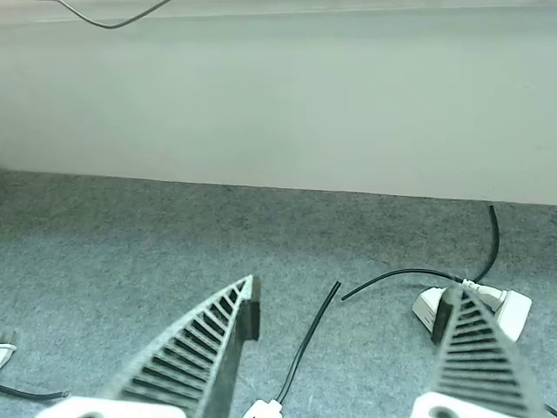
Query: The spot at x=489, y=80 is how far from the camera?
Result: 14.6 inches
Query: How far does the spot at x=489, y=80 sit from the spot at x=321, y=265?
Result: 9.8 inches
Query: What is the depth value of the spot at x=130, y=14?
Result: 15.4 inches
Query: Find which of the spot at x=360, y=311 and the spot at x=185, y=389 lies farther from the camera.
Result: the spot at x=360, y=311
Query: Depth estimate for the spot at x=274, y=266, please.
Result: 17.6 inches
